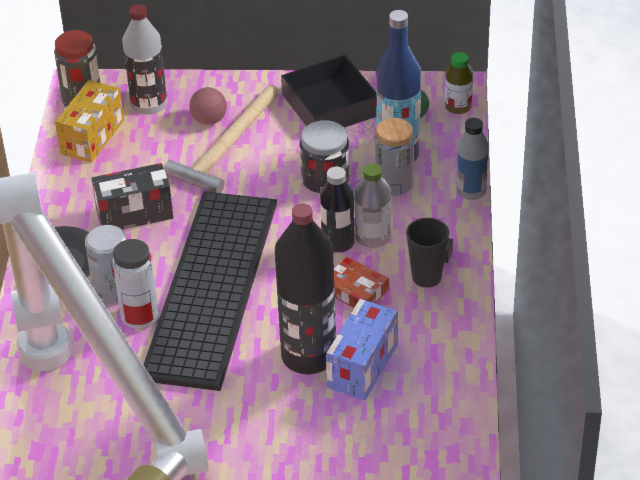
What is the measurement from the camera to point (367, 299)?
2.901m

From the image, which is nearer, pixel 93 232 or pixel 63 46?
pixel 93 232

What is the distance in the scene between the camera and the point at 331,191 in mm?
2938

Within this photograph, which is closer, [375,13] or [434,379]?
[434,379]

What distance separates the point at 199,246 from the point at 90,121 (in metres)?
0.329

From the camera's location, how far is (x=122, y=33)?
3535 mm

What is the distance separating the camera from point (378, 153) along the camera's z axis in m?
3.060

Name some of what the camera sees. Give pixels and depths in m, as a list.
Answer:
- bottle (399, 79): 3.038 m
- cup (427, 250): 2.882 m

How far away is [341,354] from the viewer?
2744 mm

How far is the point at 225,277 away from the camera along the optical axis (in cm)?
296.0

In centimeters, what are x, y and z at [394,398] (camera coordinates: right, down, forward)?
(11.5, 24.5, 278.4)

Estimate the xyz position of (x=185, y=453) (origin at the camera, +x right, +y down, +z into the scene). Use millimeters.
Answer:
(-196, 311, 2626)

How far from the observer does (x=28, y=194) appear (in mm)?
2546

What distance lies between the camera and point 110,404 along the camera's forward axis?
9.157ft

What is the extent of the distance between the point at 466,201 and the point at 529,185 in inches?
10.69

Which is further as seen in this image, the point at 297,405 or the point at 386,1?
the point at 386,1

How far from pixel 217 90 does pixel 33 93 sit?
1.272m

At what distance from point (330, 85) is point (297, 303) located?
2.384ft
